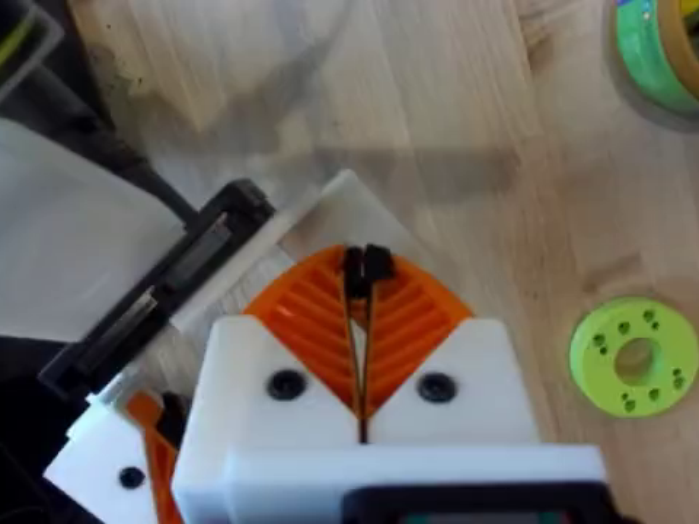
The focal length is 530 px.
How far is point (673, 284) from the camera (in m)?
0.395
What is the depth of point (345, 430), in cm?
11.2
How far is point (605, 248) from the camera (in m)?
0.391
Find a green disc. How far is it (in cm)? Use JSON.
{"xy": [632, 342], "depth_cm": 39.3}
